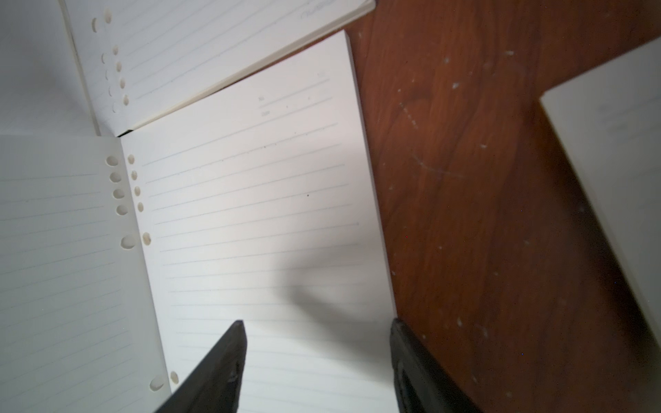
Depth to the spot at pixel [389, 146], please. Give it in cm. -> approx. 9.2 cm
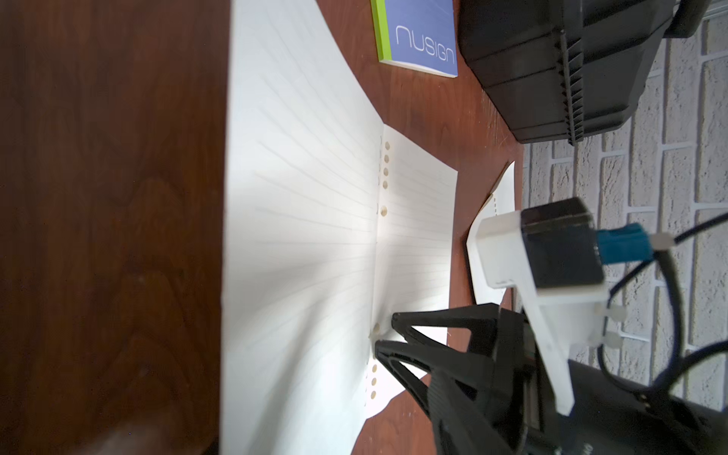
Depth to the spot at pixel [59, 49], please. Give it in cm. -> approx. 7.7 cm
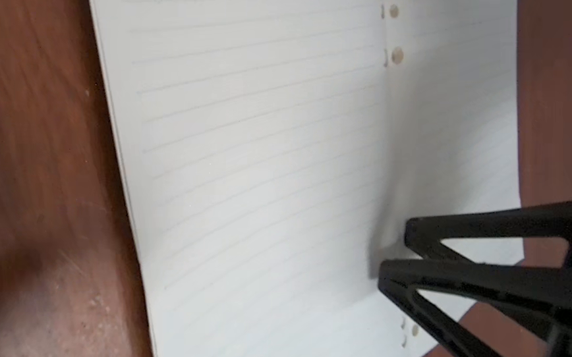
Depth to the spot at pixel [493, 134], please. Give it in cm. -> approx. 31.7 cm
